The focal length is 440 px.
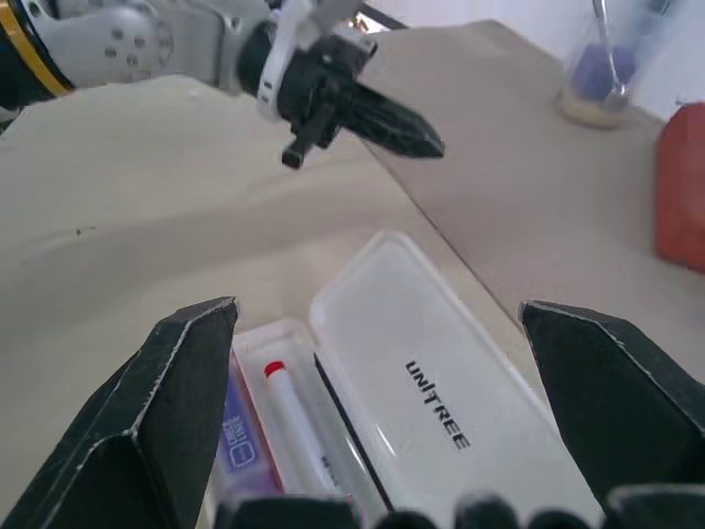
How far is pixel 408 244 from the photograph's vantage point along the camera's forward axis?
0.263 metres

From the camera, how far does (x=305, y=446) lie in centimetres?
24.7

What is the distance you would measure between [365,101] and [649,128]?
1.479ft

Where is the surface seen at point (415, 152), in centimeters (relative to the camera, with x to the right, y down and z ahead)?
(4.3, -7.3, 28.5)

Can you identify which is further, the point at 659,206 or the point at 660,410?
the point at 659,206

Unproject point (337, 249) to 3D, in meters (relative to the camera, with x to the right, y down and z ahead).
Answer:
(-0.010, -0.013, 0.360)

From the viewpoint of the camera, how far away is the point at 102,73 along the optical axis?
0.263 m

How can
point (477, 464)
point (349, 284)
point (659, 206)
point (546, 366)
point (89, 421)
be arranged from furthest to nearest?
point (659, 206) > point (349, 284) > point (477, 464) > point (546, 366) > point (89, 421)

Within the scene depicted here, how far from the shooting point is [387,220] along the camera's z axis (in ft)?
1.280

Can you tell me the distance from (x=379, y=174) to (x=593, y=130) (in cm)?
28.8

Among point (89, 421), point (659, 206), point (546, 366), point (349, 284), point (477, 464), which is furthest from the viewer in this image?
point (659, 206)

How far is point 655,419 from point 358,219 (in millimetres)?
333

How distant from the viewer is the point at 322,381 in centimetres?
27.5

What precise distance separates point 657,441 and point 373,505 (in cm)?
20.0

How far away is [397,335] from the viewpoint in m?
0.254

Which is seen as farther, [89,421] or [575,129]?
[575,129]

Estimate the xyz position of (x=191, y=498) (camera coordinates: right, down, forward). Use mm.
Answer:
(-26, 38, 71)

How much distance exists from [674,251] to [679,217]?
2.9 cm

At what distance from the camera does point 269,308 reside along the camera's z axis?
0.316 meters

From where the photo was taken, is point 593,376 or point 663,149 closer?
point 593,376

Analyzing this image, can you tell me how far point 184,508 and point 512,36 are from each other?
842 millimetres

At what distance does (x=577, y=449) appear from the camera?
0.082 metres

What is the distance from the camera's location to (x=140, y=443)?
57 millimetres
